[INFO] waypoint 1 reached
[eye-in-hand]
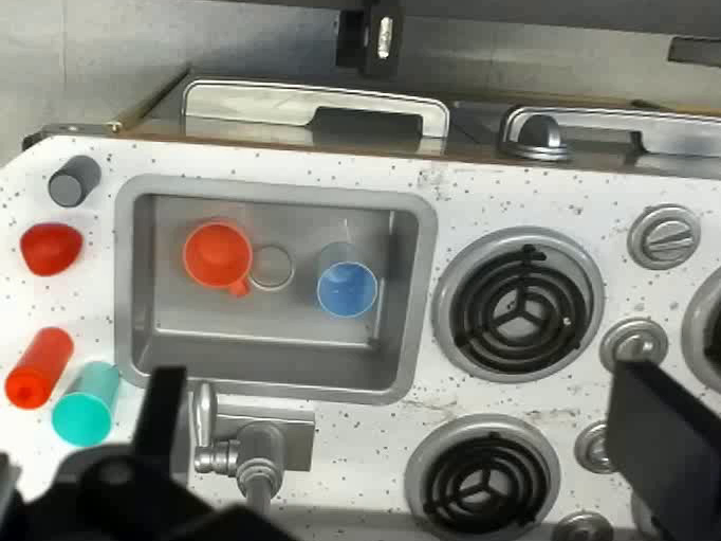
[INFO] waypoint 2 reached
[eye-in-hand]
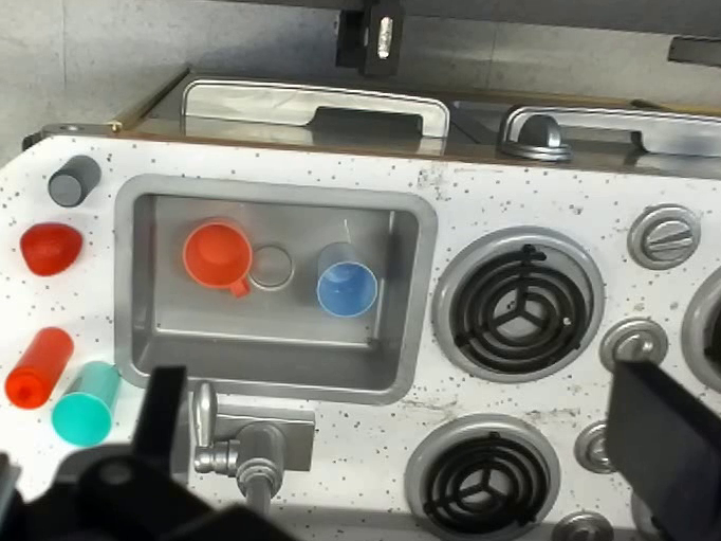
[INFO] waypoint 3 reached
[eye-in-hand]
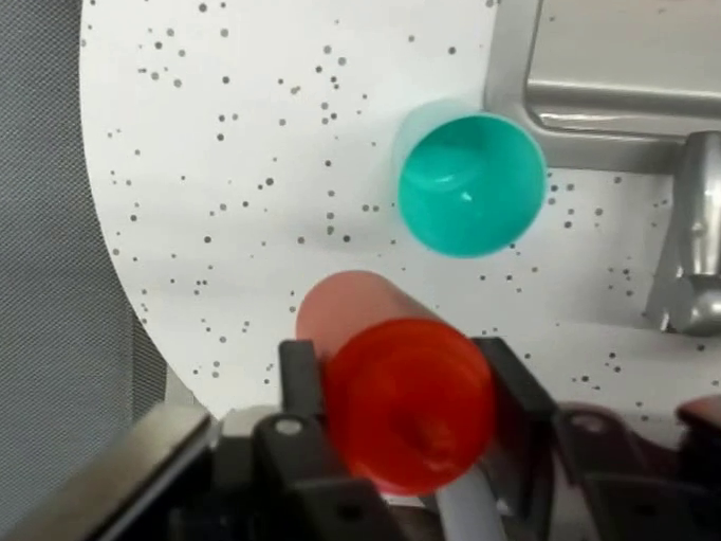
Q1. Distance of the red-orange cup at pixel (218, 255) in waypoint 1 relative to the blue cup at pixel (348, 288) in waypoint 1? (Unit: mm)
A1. 115 mm

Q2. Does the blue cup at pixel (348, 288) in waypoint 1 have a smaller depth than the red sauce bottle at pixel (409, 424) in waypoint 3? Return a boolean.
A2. False

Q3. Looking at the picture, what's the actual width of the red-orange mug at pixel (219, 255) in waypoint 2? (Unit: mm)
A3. 58 mm

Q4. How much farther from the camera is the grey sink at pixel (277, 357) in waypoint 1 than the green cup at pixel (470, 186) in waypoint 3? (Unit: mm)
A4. 445 mm

